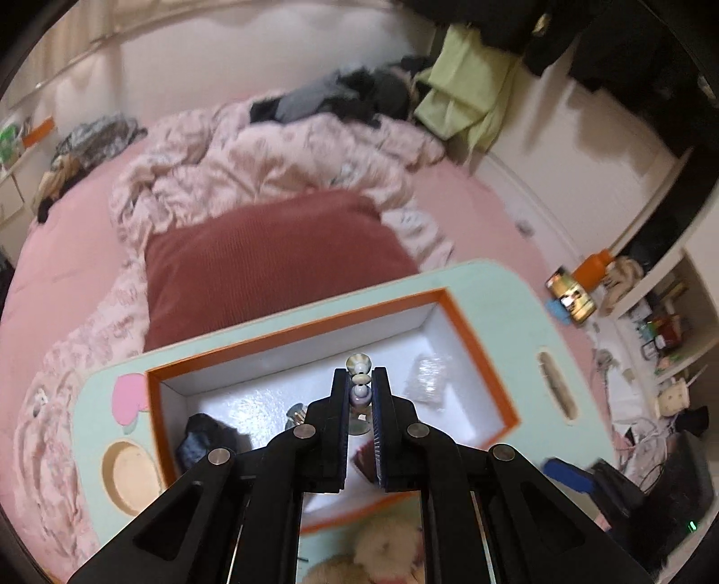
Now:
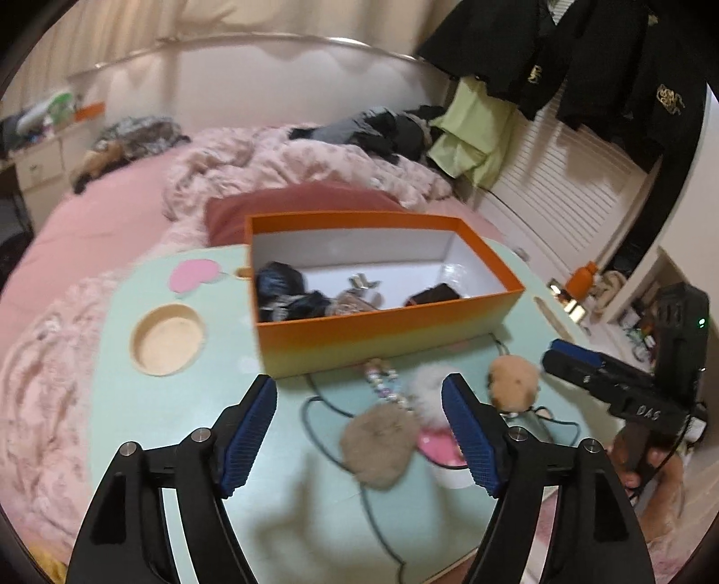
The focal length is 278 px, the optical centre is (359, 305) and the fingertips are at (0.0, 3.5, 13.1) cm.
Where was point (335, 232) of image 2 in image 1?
[266, 352]
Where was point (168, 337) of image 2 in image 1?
[130, 470]
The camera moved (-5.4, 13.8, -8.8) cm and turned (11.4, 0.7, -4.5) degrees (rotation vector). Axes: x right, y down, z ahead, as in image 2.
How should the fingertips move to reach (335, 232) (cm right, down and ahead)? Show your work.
Match in image 1: (266, 352)
Lens distortion: small
Without the rotation = (266, 352) rotated by (-11.4, -0.7, 4.5) degrees = (251, 404)
Parallax in y = 404 - 232 = 172 px
Pixels from centre = 404 - 305 = 99 px
Depth = (focal length × move down - pixels from centre × move ahead) / parallax = (278 × 13.8 - 99 × (-8.8)) / 172 = (3836.4 - (-871.2)) / 172 = 4707.6 / 172 = 27.4 cm
Right of the camera ≈ -2.4 cm
Down from the camera ≈ -7.5 cm
From the fingertips = (right, down, depth) - fingertips = (-2.4, -7.5, 27.4) - (0.0, 3.5, 13.1) = (-2.4, -11.0, 14.3) cm
Would closing now pinch that exact spot? no
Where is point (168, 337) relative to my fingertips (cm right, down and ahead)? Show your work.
Match in image 1: (130, 470)
Lens distortion: too large to triangulate
Depth by eye ≈ 21.2 cm
Right of the camera ≈ -17.7 cm
Down from the camera ≈ 2.9 cm
From the fingertips = (right, down, depth) - fingertips = (-17.7, 2.9, 21.2) - (0.0, 3.5, 13.1) = (-17.7, -0.6, 8.1) cm
Would closing now pinch that exact spot? no
